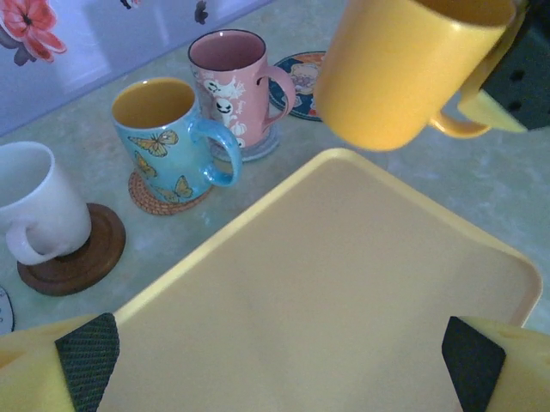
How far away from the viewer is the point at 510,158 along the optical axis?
0.43 meters

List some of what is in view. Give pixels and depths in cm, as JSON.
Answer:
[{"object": "tray", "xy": [327, 282], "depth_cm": 33.5}, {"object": "cup", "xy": [391, 69], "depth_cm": 16.9}]

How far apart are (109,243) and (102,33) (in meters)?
0.38

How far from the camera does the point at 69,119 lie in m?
0.51

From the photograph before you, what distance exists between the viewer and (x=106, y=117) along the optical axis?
506 millimetres

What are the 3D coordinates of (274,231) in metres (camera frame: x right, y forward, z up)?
(-0.001, 0.372, -0.028)

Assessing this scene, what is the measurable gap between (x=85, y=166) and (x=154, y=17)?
314 millimetres

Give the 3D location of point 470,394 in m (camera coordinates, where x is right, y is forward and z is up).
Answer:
(0.049, 0.083, -0.047)

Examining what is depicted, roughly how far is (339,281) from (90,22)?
53.6 cm

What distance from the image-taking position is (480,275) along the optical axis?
1.089 feet

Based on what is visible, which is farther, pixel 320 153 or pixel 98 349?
pixel 320 153

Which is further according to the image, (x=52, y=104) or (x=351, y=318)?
(x=52, y=104)

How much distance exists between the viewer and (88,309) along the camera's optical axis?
33.0 centimetres

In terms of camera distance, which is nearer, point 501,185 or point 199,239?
point 199,239

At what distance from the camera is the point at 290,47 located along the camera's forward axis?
603mm

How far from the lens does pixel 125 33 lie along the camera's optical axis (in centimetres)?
56.8

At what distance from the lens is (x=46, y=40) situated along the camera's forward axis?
49.2 centimetres

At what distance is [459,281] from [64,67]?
62.3cm
